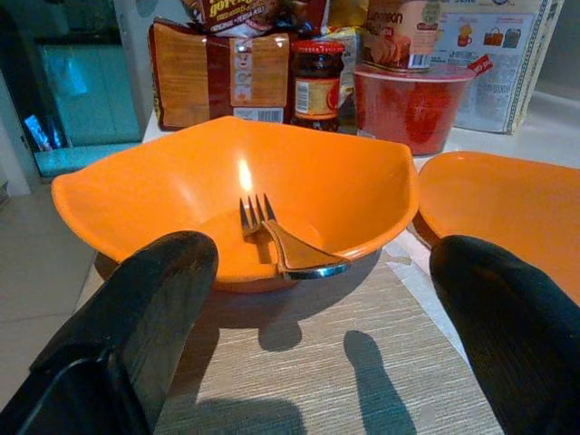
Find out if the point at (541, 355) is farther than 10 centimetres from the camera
No
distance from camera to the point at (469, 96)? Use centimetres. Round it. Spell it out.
Forty-seven centimetres
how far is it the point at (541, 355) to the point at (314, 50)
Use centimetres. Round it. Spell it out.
Forty centimetres
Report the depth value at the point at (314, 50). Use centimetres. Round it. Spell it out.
Forty centimetres
